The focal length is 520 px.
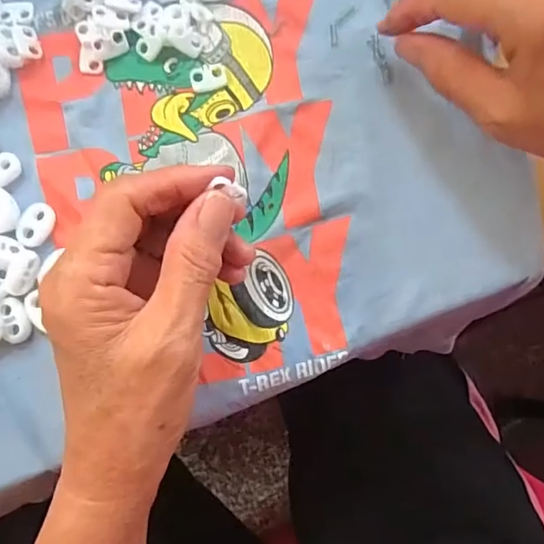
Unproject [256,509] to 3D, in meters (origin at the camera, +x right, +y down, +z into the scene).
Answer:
(-0.023, 0.346, 0.752)

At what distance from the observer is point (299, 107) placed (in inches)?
10.79

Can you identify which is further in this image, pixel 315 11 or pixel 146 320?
pixel 315 11

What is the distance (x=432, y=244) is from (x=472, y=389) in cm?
21.6

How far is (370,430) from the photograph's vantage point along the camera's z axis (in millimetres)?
405

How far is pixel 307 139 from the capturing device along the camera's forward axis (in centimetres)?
27.3

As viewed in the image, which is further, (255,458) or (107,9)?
(255,458)

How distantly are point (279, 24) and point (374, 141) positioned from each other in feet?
0.265

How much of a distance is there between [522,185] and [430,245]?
55mm

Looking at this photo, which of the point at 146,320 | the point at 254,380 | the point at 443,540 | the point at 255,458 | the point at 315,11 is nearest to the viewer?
the point at 146,320

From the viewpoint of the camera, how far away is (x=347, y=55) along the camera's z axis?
28.1 centimetres

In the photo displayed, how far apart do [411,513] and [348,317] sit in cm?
20.5

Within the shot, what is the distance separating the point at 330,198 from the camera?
10.62 inches

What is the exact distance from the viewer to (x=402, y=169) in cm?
27.3

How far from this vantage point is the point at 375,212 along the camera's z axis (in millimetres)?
269

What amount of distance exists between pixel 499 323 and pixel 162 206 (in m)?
0.703

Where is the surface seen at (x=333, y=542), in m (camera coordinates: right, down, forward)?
(0.046, 0.201, 0.386)

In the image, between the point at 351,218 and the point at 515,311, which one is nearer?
the point at 351,218

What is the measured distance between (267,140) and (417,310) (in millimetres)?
116

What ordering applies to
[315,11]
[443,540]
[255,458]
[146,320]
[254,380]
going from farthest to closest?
[255,458], [443,540], [315,11], [254,380], [146,320]

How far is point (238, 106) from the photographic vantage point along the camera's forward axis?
275mm

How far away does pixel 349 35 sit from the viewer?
28.2cm

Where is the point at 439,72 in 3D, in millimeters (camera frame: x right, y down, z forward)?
(75, -90, 241)
